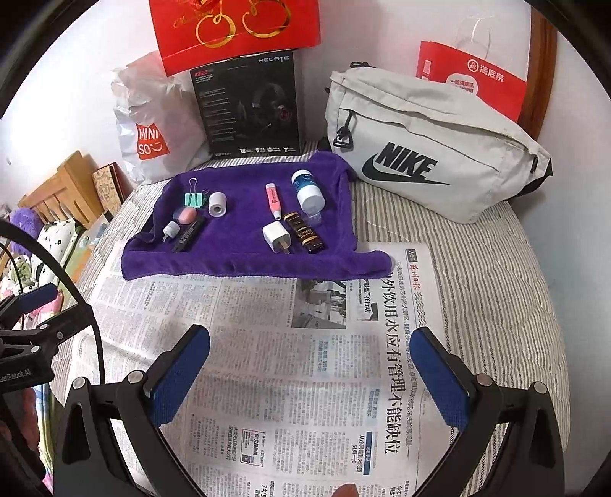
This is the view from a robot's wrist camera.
(1) Find the depth of the spot at pixel (397, 247).
Solution: 12.0 inches
(2) depth from camera for the spot at pixel (411, 200)
Solution: 14.6 inches
(3) Is the camera more than 20 inches away from the spot at pixel (227, 212)? Reply YES or NO.
Solution: NO
(4) What's the camera depth reading for the spot at pixel (484, 341)?
Solution: 8.7 inches
(5) Depth ordering question: the spot at pixel (189, 400) in front of the spot at pixel (379, 214) relative to the camera? Reply YES or NO.
Solution: YES
